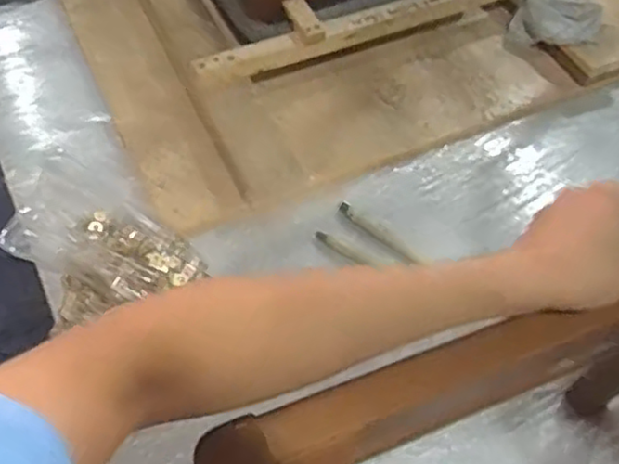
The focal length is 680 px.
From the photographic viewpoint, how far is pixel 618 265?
42.1cm

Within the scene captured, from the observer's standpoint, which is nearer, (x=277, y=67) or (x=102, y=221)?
(x=102, y=221)

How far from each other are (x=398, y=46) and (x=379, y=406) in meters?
0.85

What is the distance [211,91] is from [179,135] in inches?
3.27

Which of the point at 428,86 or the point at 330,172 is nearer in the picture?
the point at 330,172

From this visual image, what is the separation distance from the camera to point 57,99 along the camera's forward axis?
3.506ft

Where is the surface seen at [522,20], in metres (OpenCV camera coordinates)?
(0.352, -0.352, 1.166)

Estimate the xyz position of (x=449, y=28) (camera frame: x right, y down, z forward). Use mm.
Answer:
(234, -342, 1167)

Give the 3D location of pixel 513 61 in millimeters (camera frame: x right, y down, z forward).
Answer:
(336, -282, 1159)

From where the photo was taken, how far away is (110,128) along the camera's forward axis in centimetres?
102.5

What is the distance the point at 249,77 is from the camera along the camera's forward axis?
40.82 inches

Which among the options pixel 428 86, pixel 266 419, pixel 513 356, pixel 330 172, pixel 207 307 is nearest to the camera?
pixel 207 307

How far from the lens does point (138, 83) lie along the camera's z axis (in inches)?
41.74

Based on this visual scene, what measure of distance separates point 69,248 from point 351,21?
0.56 m

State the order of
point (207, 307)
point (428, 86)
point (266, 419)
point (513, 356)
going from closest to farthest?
point (207, 307) → point (266, 419) → point (513, 356) → point (428, 86)

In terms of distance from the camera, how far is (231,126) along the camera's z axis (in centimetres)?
100.4

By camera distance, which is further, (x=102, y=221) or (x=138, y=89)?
(x=138, y=89)

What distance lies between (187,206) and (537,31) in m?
0.66

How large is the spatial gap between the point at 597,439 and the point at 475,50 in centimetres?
63.7

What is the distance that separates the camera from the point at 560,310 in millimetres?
425

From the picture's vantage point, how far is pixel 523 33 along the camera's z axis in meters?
1.17

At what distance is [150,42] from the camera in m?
1.09

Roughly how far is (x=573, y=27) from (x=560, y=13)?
0.03 metres
